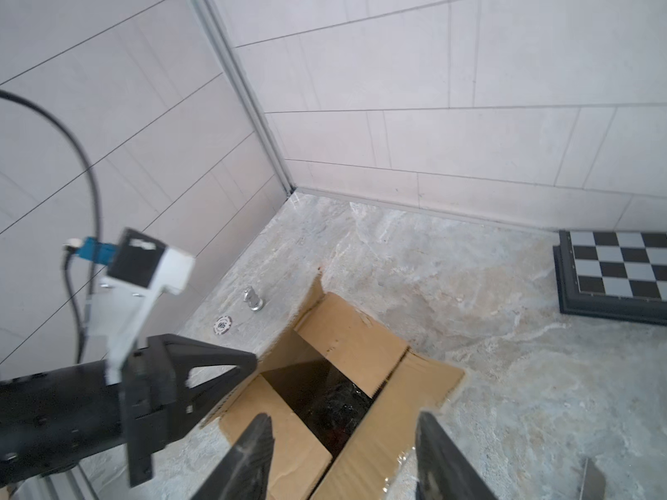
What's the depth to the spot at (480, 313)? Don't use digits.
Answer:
Four hundred forty-two millimetres.
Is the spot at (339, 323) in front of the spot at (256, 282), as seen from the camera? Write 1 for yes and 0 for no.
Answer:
1
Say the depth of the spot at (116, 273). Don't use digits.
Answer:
One hundred seventy-eight millimetres.
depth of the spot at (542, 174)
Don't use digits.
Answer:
Four hundred sixty-nine millimetres.
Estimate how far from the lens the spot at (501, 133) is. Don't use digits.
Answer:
Four hundred sixty-one millimetres.
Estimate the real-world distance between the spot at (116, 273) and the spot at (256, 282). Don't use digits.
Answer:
Four hundred sixty-five millimetres.
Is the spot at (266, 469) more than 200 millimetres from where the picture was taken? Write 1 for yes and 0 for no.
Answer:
0
